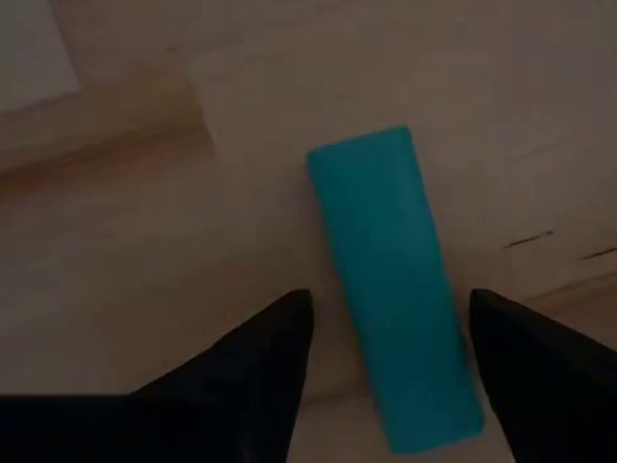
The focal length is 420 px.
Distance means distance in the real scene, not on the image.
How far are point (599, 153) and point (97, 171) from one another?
0.12 meters

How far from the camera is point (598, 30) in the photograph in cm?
9.8

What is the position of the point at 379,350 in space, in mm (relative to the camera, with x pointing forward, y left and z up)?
(92, -16, -27)

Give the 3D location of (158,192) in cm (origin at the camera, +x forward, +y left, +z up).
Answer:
(10.1, 3.5, 0.9)

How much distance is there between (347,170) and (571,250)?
2.48 inches

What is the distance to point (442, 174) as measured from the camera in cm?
10.0

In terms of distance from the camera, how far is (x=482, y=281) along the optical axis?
0.10 m

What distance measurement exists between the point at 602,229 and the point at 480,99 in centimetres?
4.7

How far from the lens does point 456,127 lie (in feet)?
0.33

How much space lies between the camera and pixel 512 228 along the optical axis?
101 millimetres

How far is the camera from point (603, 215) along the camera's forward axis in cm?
10.1

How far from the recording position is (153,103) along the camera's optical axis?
100 mm

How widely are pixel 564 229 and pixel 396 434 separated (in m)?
0.07

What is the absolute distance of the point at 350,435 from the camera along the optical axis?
104 mm
